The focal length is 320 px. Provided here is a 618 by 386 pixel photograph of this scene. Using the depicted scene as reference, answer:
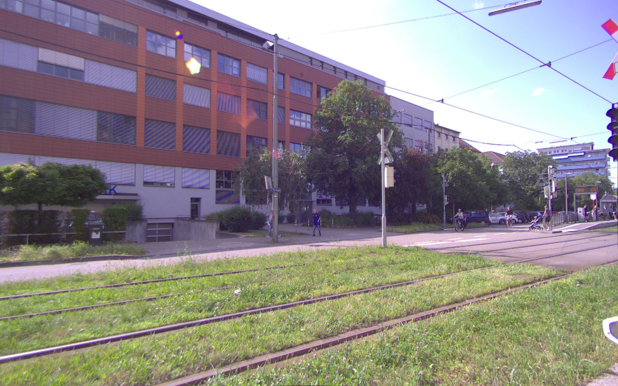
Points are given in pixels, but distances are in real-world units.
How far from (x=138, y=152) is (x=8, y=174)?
17.6 metres

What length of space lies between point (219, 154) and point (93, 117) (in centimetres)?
1163

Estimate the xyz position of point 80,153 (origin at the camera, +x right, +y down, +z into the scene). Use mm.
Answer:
(-19616, -3427, 26950)

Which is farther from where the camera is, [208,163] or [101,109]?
[208,163]

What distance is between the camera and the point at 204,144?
33987 millimetres

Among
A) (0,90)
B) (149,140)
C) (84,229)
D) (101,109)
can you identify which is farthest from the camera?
(149,140)

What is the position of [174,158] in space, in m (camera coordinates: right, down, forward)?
(-13.75, -3.55, 31.85)

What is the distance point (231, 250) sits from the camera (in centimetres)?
1223

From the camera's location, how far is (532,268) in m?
7.18

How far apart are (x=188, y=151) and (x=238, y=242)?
20.8 m

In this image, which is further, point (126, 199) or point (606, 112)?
point (126, 199)

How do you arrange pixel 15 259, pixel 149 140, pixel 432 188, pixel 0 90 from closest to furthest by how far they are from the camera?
pixel 15 259 < pixel 0 90 < pixel 149 140 < pixel 432 188

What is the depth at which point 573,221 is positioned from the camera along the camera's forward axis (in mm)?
26682

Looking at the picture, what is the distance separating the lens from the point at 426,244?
12.7 m

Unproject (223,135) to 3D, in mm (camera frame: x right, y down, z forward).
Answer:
(-9838, -6408, 35488)

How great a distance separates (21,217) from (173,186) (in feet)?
61.2

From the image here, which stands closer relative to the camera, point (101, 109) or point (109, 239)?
point (109, 239)

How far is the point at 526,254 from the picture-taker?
9580mm

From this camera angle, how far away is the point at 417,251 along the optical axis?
33.8ft

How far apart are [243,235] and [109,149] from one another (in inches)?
720

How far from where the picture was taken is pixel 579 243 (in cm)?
1274

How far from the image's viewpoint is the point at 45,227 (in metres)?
13.7

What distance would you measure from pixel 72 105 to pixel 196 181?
12.0 m
